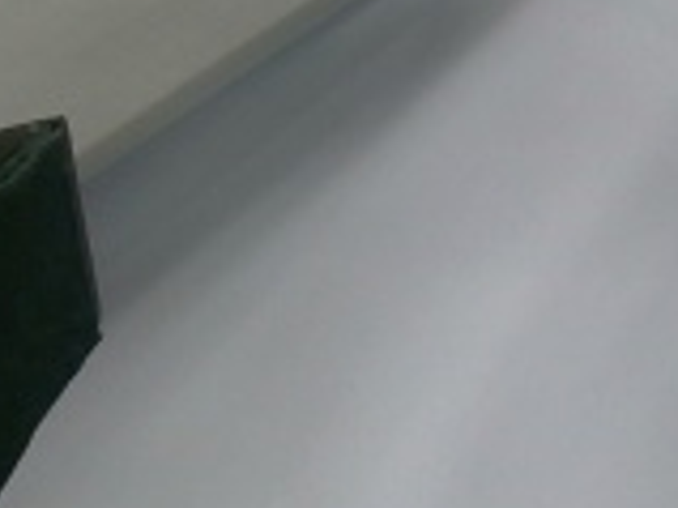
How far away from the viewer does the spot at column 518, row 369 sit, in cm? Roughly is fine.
25 centimetres
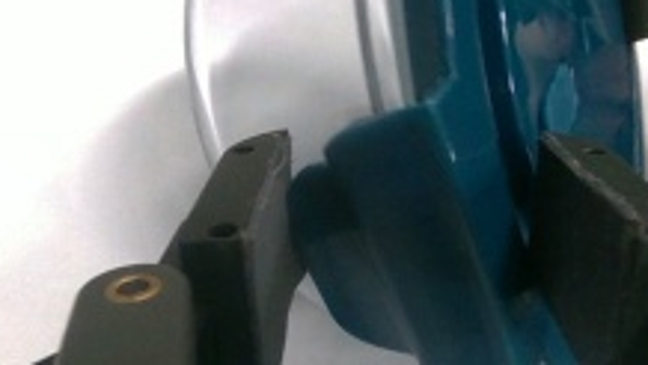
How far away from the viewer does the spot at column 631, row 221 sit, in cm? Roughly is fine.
7 centimetres
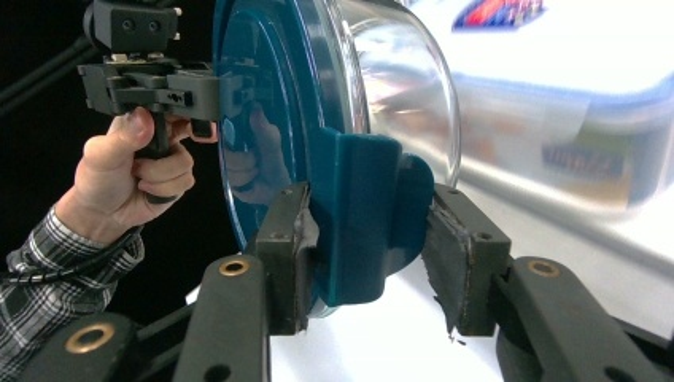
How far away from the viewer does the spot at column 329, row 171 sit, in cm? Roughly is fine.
8 centimetres
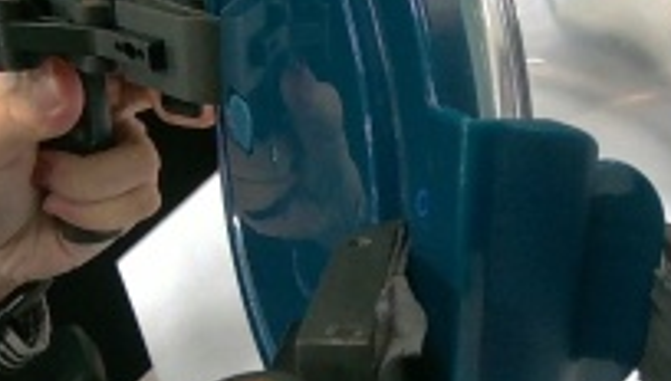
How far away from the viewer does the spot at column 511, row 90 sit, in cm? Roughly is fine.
9 centimetres
